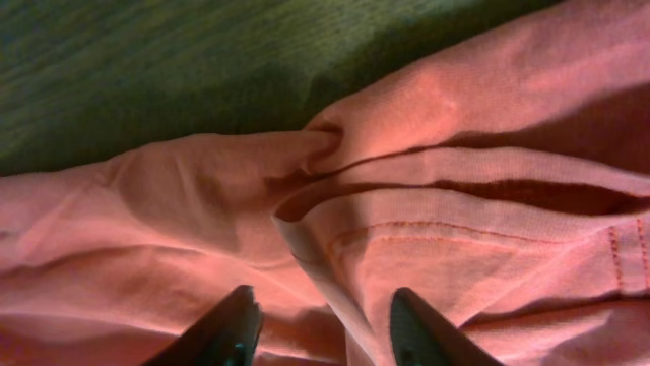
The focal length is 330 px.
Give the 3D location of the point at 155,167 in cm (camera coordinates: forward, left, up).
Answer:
(11.0, 5.6, 0.5)

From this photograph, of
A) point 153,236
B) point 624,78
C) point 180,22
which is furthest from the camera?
point 153,236

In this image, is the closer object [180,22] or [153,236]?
[180,22]

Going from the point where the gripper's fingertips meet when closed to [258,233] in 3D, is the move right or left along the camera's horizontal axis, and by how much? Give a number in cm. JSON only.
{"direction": "left", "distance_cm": 2.1}

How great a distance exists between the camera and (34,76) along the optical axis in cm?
11.9

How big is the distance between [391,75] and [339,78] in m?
0.02

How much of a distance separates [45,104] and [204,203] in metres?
0.08

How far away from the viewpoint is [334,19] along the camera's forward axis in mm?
95

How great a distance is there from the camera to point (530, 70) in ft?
0.26

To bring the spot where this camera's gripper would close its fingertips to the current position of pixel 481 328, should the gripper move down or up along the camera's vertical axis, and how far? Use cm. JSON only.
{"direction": "down", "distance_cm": 2.1}

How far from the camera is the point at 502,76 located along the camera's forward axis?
0.08m

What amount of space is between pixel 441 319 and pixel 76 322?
177 mm

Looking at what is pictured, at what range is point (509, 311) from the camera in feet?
0.40

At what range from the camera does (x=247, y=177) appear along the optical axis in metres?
0.10

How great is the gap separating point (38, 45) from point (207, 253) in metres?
0.09

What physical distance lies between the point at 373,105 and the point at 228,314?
0.07m

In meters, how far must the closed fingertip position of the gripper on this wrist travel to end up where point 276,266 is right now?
0.03

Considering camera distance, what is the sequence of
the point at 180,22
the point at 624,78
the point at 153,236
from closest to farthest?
the point at 624,78
the point at 180,22
the point at 153,236

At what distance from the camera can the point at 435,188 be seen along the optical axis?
0.338ft

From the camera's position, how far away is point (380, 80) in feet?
0.30

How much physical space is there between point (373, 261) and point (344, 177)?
3.3 centimetres

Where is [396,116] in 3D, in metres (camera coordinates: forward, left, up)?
(0.092, -0.021, 0.018)

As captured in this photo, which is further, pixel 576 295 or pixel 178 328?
pixel 178 328

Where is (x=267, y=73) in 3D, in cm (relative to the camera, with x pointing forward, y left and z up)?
(10.4, 1.7, 3.4)

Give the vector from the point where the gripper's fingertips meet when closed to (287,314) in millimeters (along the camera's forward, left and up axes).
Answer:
(42, 14, -20)

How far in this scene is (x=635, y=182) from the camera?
0.262 ft

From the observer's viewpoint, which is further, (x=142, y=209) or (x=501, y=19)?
(x=142, y=209)
